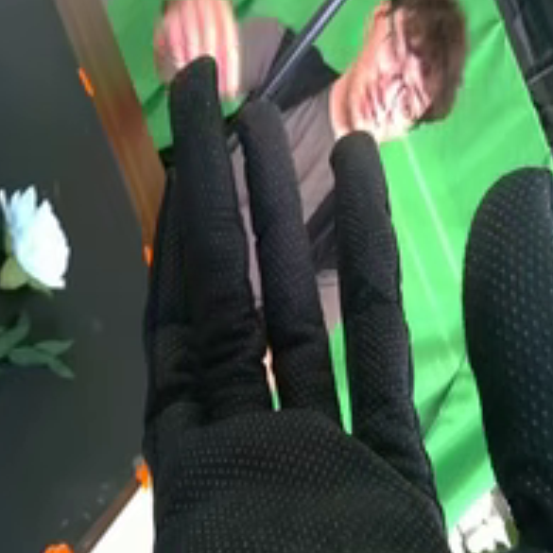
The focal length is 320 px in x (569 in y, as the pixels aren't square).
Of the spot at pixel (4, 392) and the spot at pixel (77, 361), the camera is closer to the spot at pixel (4, 392).
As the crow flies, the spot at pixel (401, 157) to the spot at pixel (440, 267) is 1.1 ft.
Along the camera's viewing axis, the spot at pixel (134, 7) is 4.0 ft out.
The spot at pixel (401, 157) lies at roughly 4.5 ft from the camera.
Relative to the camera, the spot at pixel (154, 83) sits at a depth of 4.4 ft.
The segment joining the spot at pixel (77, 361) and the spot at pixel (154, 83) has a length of 4.1 ft.
